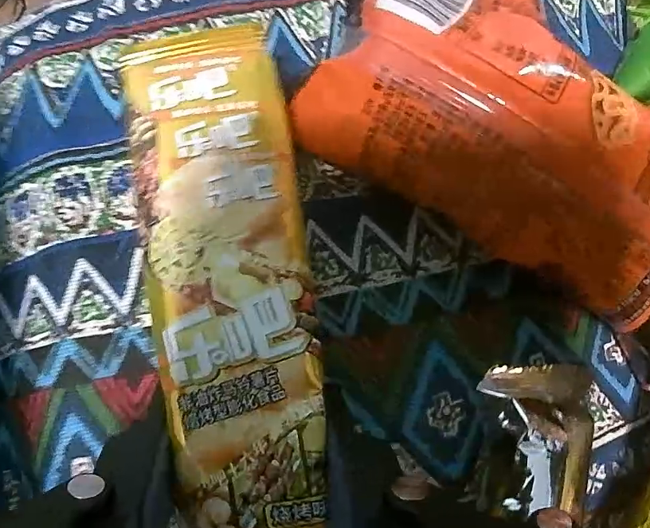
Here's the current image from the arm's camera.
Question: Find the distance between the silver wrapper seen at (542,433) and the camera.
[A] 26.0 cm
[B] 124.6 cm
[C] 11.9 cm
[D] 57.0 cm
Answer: [C] 11.9 cm

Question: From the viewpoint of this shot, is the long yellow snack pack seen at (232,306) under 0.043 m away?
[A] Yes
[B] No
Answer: [B] No

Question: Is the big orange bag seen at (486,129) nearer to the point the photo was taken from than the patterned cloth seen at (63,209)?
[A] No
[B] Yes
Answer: [B] Yes

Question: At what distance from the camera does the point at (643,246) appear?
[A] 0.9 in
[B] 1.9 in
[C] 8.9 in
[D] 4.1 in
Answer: [D] 4.1 in

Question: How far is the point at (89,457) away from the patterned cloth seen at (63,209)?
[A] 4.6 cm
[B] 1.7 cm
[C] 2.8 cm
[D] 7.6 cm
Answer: [D] 7.6 cm

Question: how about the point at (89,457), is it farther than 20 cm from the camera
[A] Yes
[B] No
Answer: [B] No

